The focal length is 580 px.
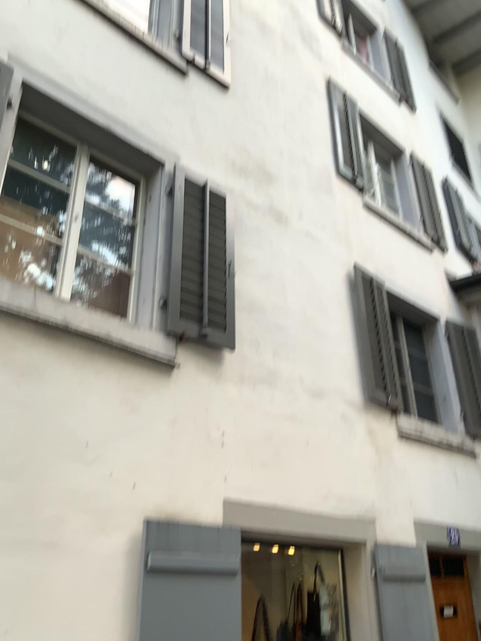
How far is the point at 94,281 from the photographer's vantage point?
3831 mm

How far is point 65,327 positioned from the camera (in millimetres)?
3190

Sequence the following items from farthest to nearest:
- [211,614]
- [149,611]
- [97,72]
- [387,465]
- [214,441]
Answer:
[387,465] → [97,72] → [214,441] → [211,614] → [149,611]

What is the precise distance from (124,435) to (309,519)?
1.60 metres

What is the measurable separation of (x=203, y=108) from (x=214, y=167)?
61 centimetres

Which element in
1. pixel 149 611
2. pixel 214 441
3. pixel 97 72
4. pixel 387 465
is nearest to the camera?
pixel 149 611

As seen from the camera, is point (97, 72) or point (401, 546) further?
point (401, 546)

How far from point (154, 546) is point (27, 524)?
0.69 metres

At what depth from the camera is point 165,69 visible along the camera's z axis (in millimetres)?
4693

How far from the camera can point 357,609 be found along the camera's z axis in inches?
167

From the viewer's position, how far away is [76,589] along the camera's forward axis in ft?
9.05

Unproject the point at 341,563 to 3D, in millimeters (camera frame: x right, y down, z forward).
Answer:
(777, 1863, 4451)

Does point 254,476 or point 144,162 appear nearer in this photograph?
point 254,476

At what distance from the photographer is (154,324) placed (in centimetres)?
370

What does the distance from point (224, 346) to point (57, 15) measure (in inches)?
101

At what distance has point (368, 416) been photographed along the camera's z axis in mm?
4975

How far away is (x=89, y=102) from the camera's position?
12.9ft

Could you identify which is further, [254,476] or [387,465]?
[387,465]

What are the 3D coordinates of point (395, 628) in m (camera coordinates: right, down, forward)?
(1.12, 2.22, 4.19)

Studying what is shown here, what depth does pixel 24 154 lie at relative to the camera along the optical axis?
409 cm

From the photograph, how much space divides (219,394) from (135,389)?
0.68m

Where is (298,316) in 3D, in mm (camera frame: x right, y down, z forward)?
(482, -33, 4829)

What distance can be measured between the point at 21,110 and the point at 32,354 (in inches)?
66.9
